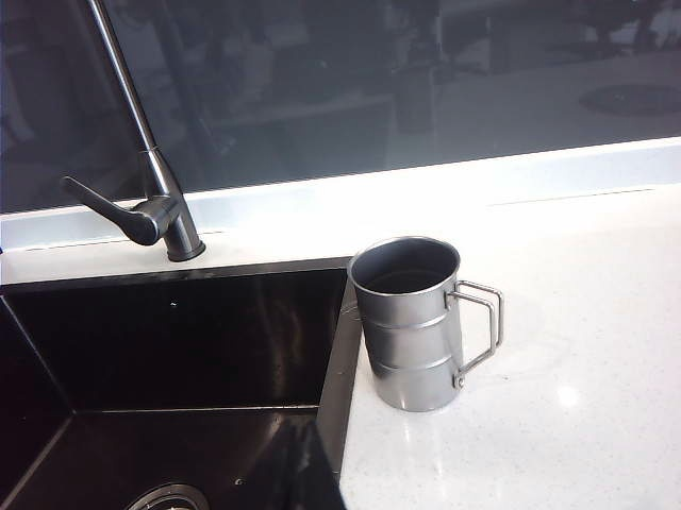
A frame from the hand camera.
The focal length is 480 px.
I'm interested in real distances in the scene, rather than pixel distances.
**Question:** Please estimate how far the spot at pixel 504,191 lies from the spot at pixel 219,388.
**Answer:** That's roughly 17.3 inches.

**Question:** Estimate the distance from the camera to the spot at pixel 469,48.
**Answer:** Somewhere near 21.3 inches.

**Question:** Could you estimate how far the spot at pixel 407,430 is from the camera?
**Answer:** Roughly 13.2 inches from the viewpoint.

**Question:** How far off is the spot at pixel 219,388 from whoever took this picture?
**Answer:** 24.8 inches from the camera.

